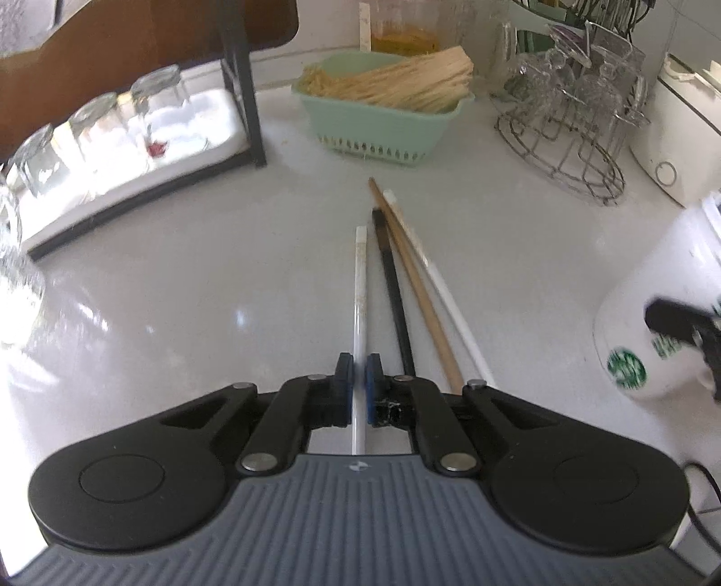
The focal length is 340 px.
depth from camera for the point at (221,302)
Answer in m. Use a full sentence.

The picture puts the point at (221,302) at a depth of 0.195 meters.

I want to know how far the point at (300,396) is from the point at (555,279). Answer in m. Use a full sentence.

The real-world distance between the point at (300,396) and the point at (555,279) is approximately 0.203 meters.

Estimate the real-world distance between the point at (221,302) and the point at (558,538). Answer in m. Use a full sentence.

The distance from the point at (221,302) to the point at (558,538) is 0.200 meters.

